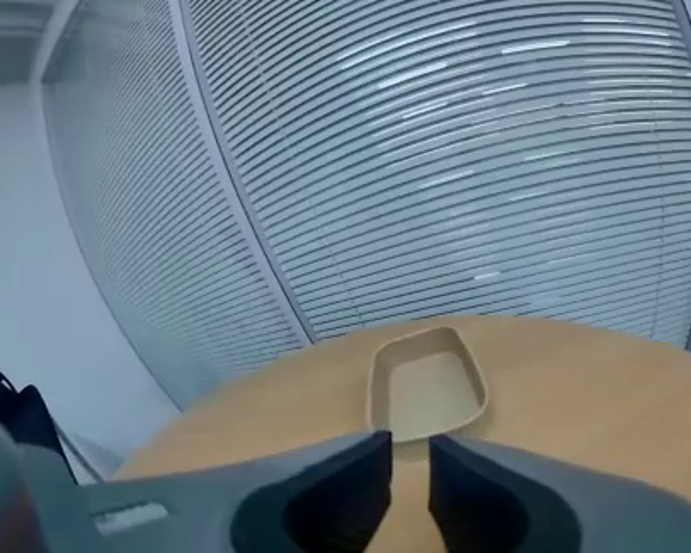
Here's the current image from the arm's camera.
Find the distance between the spot at (473,387) and the camera. (Unit: mm) A rough figure will do. Estimated at 245 millimetres.
Find the distance between the spot at (419,404) and the camera. (Unit: mm) A rough figure will do. Estimated at 264 millimetres.
Find the distance between the spot at (438,242) and the camera. (Unit: mm) A rough figure will do. Estimated at 543 millimetres.
